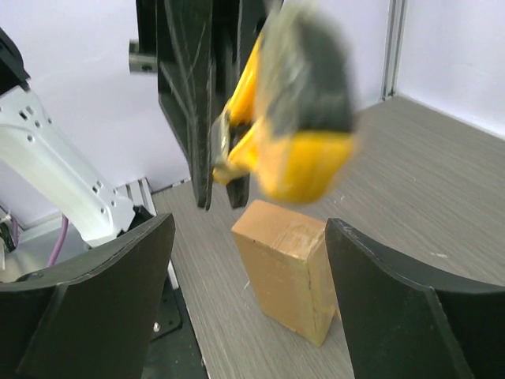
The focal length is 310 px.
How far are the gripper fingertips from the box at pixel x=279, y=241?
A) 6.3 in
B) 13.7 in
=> A)
